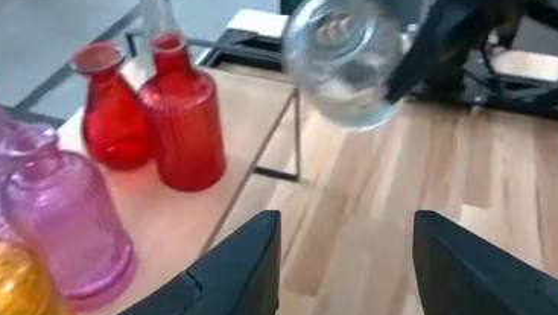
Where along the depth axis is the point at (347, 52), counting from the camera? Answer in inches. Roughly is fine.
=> It's roughly 9 inches from the lens.
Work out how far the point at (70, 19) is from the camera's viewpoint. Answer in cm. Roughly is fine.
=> That's 279 centimetres.
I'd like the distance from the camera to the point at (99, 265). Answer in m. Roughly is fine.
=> Looks like 0.33 metres.
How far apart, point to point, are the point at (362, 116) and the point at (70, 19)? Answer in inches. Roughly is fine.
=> That's roughly 114 inches.
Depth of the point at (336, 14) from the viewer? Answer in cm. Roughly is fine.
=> I'd estimate 22 centimetres.
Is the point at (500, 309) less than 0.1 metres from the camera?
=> yep
